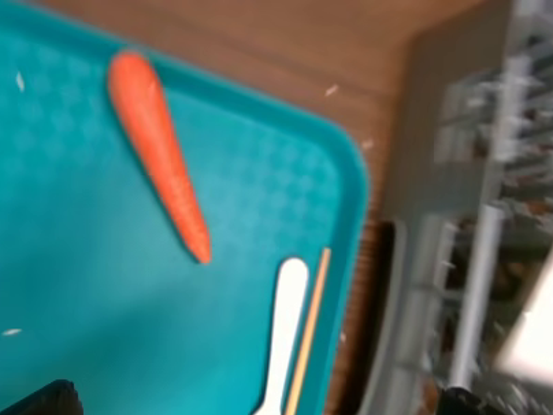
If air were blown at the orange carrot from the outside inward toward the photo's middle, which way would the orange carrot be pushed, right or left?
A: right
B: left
A
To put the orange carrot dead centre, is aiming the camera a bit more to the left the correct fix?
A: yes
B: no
A
